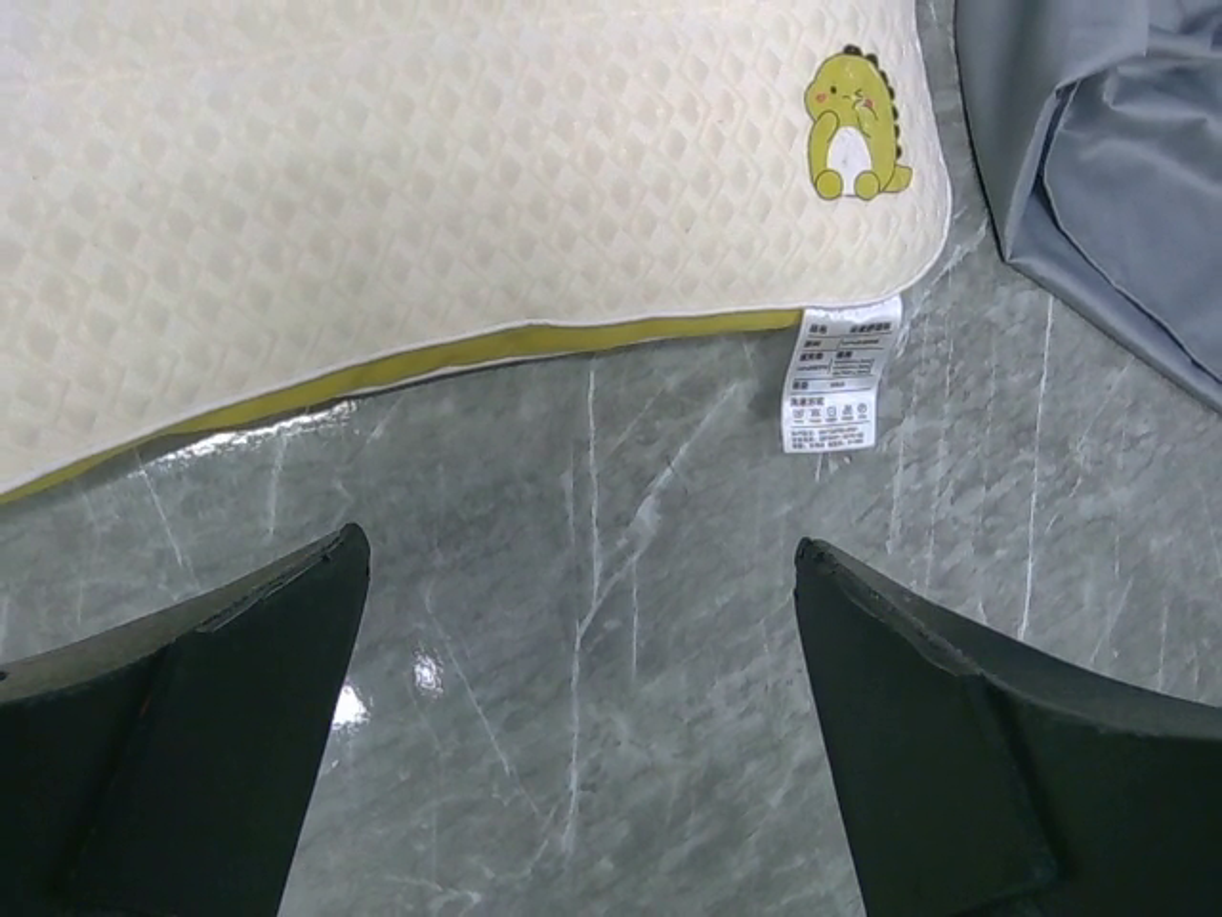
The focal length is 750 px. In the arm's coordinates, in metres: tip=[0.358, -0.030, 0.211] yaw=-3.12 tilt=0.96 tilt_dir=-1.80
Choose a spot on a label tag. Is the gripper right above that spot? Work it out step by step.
Label tag: at (829, 411)
Spot straight below the gripper: (450, 517)
Offset right in the picture ≈ 0.170 m
Offset up in the picture ≈ 0.050 m
Picture right, in the arm's axes = (cos(yaw), sin(yaw)) = (cos(-3.12), sin(-3.12)) = (-1.000, -0.022)
Picture up, in the arm's axes = (-sin(yaw), cos(yaw)) = (0.022, -1.000)
Move = offset right × picture right + offset up × picture up = 0.170 × (-1.000, -0.022) + 0.050 × (0.022, -1.000) = (-0.169, -0.054) m
Target = tip + move = (0.358, -0.030) + (-0.169, -0.054) = (0.189, -0.084) m
Length of the move = √((-0.169)² + (-0.054)²) = 0.177 m
Lined up (within 0.02 m)? 0.177 ≥ 0.02, so no
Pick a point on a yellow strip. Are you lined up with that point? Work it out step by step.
Yellow strip: at (524, 342)
Spot straight below the gripper: (450, 517)
Offset right in the picture ≈ 0.023 m
Offset up in the picture ≈ 0.072 m
Picture right, in the arm's axes = (cos(yaw), sin(yaw)) = (cos(-3.12), sin(-3.12)) = (-1.000, -0.022)
Picture up, in the arm's axes = (-sin(yaw), cos(yaw)) = (0.022, -1.000)
Move = offset right × picture right + offset up × picture up = 0.023 × (-1.000, -0.022) + 0.072 × (0.022, -1.000) = (-0.021, -0.073) m
Target = tip + move = (0.358, -0.030) + (-0.021, -0.073) = (0.337, -0.103) m
Length of the move = √((-0.021)² + (-0.073)²) = 0.076 m
Lined up (within 0.02 m)? 0.076 ≥ 0.02, so no
